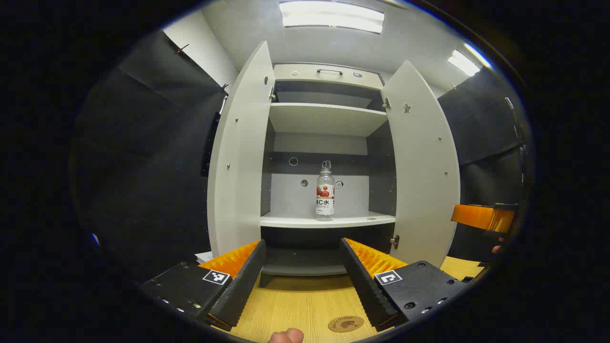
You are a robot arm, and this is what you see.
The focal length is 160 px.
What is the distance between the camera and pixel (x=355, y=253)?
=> Estimated at 0.114 metres.
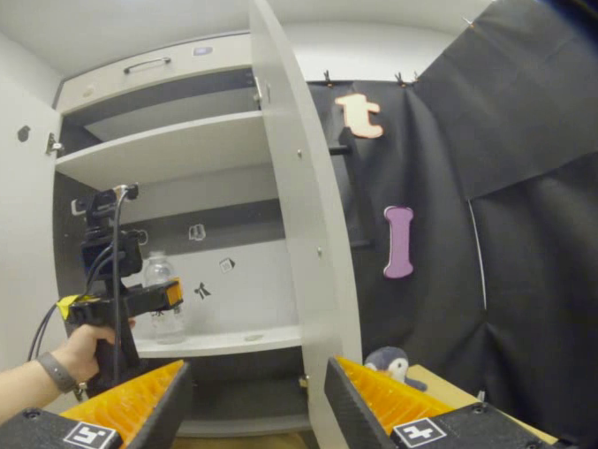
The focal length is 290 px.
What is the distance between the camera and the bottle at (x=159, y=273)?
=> Estimated at 0.481 metres.
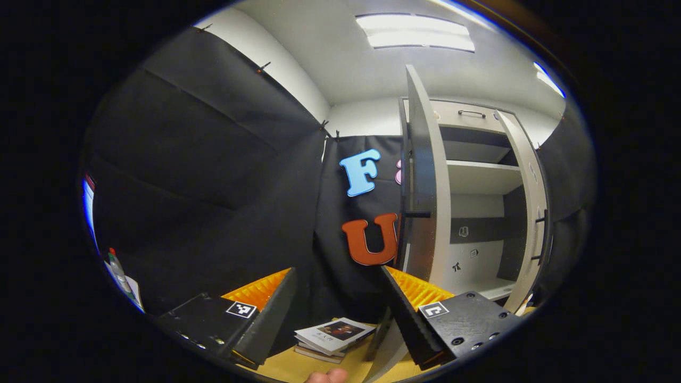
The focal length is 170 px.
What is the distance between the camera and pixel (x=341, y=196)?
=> Estimated at 1.048 metres.
